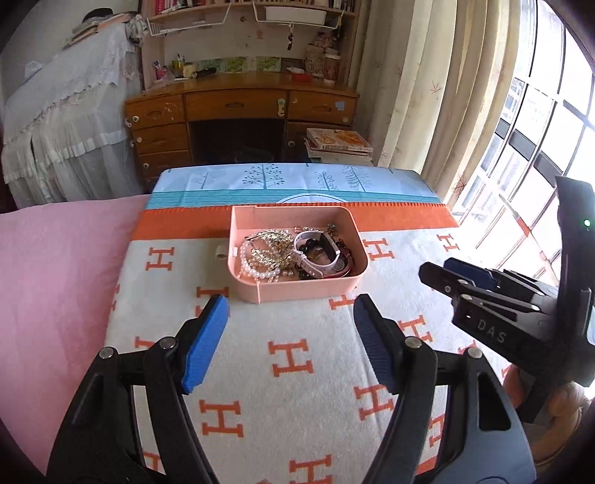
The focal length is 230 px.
Input: Could you estimate how far point (283, 161) is from the camera?
Output: 1205 mm
Input: is point (437, 323) behind point (398, 112) depth-wise
Return a boolean.
Output: false
Input: Who is nearer to the camera, point (243, 344) or point (361, 158)?
Output: point (243, 344)
Input: Does point (251, 239) sit beyond the 200 mm mark from the camera? Return a boolean.
Output: true
Input: I'd like the distance from the camera to point (308, 417).
Output: 189 mm
Input: How far are point (398, 112) and point (308, 417) from each other?
Output: 939 mm
